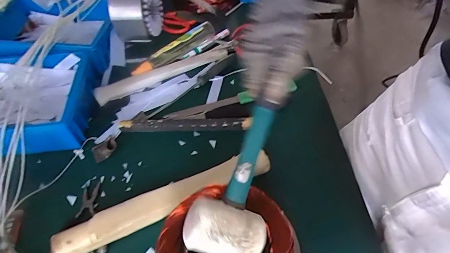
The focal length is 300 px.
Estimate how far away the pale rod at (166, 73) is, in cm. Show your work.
Edges: (95, 98), (225, 47)
Real size: about 30.8 cm
Size in pixels = sqrt((225 - 95)^2 + (98 - 47)^2) = 140 px
Depth = focal length * real size / size in pixels = 300 * 30.8 / 140 = 66.0 cm
